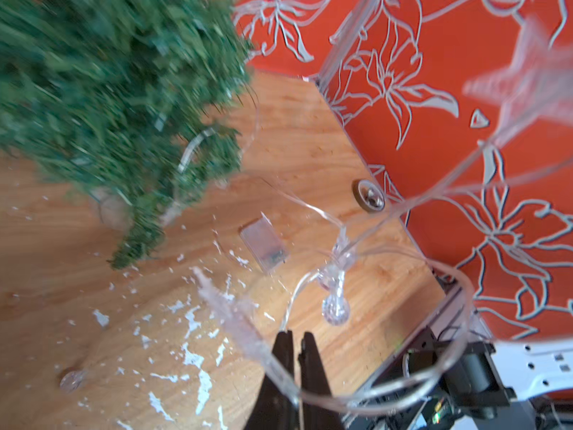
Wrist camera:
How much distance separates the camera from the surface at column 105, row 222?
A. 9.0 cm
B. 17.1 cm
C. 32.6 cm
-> C. 32.6 cm
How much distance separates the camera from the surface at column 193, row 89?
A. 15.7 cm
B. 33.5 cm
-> A. 15.7 cm
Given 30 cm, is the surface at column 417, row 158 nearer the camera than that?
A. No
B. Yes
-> A. No
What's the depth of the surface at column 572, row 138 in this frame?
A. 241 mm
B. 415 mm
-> B. 415 mm
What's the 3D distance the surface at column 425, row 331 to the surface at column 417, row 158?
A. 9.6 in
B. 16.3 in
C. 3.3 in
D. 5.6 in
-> B. 16.3 in
